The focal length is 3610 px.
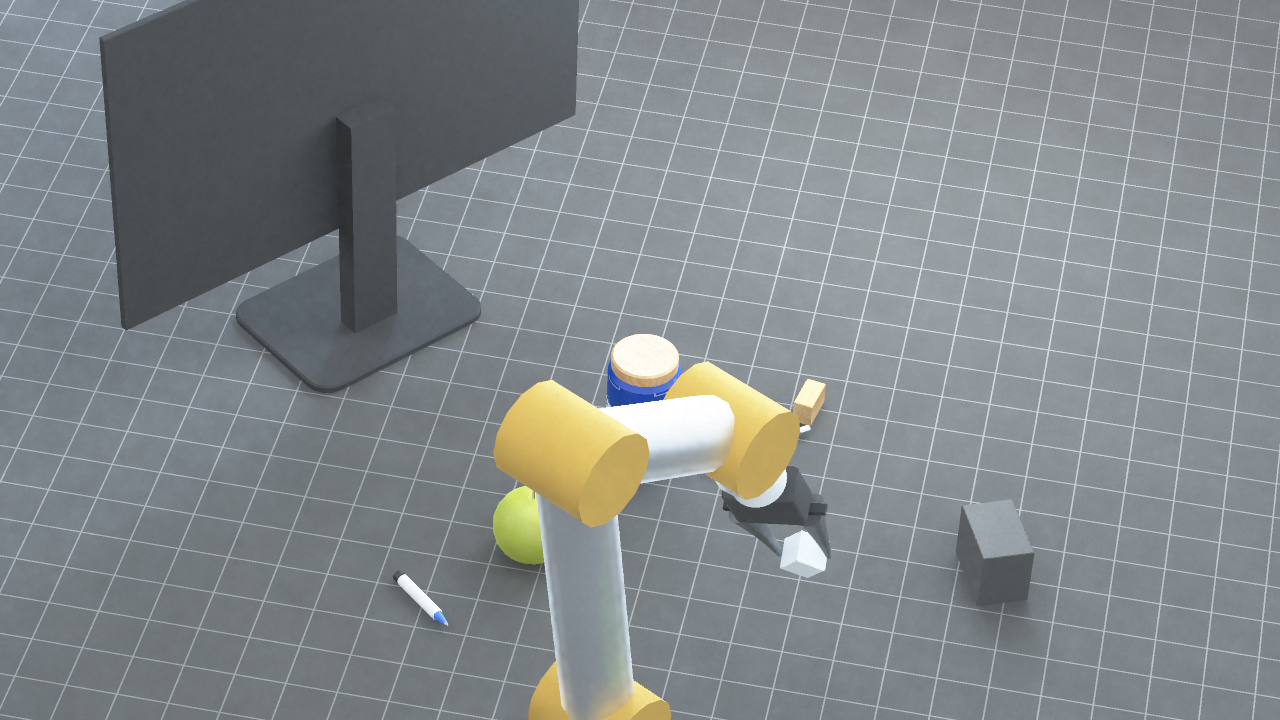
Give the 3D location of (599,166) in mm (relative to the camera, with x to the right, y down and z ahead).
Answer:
(-45, -215, 4011)

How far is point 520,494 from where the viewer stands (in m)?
3.51

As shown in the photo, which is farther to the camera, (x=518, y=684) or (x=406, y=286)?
(x=406, y=286)

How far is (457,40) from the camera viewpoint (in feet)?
12.03

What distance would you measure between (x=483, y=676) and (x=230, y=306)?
23.53 inches

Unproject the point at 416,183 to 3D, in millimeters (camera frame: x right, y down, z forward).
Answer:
(-232, -183, 3747)

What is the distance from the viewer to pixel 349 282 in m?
3.73

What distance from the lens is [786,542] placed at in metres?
3.39

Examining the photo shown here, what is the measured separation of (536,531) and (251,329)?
45.9cm

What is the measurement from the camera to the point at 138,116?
342.1 cm

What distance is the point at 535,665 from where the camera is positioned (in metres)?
3.44

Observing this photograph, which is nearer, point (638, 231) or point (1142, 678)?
point (1142, 678)

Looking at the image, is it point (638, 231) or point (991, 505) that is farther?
point (638, 231)

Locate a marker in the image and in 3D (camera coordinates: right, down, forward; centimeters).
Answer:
[419, 596], at (-21.3, 22.8, 348.5)

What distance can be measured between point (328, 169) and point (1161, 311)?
0.91 m

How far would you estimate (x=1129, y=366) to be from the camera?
379.2 cm

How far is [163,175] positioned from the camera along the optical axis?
3.49 metres

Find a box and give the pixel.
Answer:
(994,552)

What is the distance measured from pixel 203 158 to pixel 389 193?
24.2 cm
